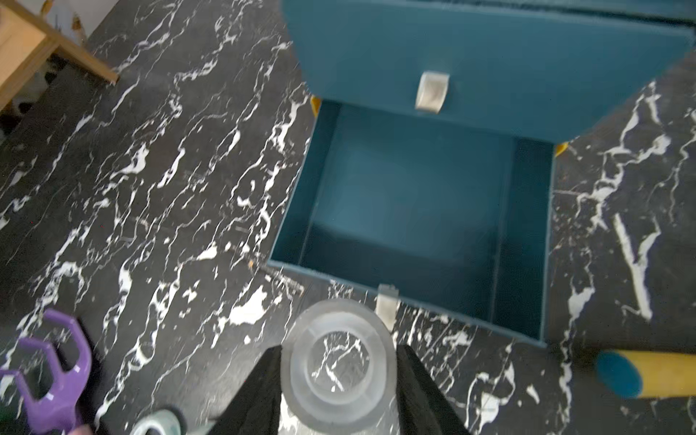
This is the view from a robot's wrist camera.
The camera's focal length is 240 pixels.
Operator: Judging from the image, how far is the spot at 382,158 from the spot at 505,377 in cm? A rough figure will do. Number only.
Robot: 21
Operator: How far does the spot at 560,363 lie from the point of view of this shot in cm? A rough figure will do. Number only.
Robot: 19
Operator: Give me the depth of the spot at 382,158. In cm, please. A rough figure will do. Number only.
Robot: 26
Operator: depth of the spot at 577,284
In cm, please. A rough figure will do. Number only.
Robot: 20
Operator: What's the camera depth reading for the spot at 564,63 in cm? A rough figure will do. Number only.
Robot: 12
